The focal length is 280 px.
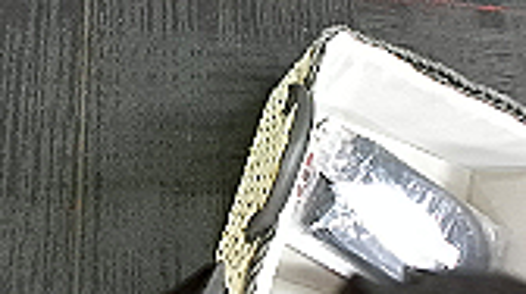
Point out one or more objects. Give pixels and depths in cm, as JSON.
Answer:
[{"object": "basket", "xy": [254, 189], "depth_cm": 30.9}]

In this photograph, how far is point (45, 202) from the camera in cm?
33.9

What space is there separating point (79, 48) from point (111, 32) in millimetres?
46

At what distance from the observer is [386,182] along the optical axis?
35.9 centimetres

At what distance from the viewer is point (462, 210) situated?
380 mm

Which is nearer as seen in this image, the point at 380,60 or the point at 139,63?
the point at 380,60

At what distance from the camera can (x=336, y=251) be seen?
0.343 metres

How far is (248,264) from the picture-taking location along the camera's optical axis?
0.789 ft

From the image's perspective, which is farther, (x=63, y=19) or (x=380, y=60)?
(x=63, y=19)

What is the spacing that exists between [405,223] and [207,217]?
25.9 cm

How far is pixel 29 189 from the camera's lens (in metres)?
0.337

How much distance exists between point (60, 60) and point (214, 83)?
0.201m

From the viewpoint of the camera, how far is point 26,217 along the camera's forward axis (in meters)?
0.332

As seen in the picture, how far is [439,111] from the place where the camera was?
1.060 feet

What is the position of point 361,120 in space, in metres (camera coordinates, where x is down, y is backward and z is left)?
(-0.050, -0.410, -0.149)

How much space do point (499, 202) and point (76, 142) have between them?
597 millimetres

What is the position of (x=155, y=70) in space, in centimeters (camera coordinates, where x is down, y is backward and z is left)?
(-11.9, -39.4, 14.7)
